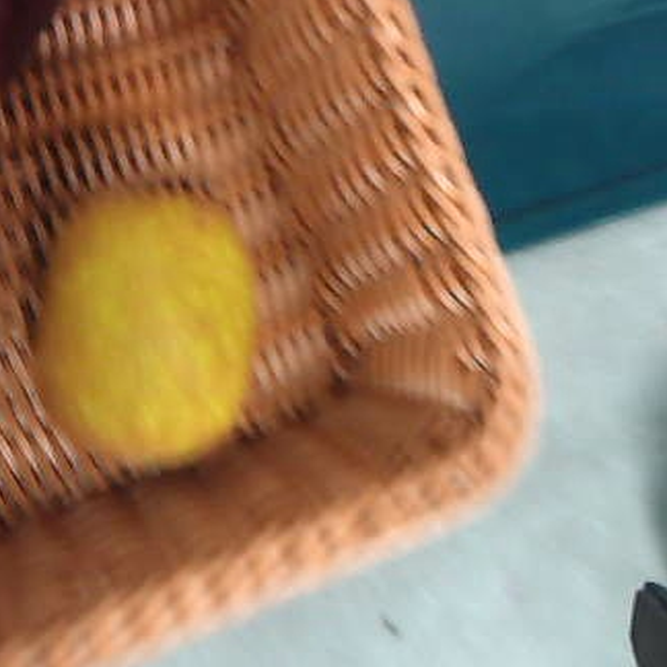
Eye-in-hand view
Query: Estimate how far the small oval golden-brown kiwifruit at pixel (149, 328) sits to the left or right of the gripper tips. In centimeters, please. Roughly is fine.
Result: left 4 centimeters
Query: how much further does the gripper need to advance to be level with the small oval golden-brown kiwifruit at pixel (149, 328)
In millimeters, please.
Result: 116 millimeters
